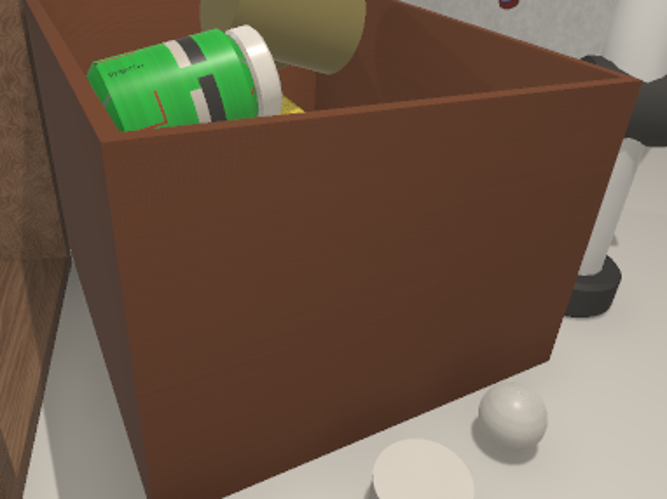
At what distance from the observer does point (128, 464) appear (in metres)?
0.353

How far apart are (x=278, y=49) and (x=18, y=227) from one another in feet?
0.836

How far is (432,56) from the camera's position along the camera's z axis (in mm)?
485

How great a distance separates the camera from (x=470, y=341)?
384 millimetres

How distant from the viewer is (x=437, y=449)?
0.339 m

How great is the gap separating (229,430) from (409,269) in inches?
5.02

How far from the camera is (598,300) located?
48.9 centimetres

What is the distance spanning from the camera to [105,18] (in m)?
0.539

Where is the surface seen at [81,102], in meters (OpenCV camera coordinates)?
(-0.102, -0.060, 0.238)

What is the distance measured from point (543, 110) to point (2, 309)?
39.7 centimetres

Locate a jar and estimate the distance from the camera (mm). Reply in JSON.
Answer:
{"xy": [189, 81], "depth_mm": 309}

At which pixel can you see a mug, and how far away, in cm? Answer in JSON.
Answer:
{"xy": [283, 4], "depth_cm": 44.9}

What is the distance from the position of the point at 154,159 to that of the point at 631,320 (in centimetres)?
44.3

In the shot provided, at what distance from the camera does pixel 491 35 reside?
0.422 metres

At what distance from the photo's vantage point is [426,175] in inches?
11.37

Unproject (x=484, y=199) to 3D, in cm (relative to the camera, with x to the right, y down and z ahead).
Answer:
(8.4, -2.8, 31.9)
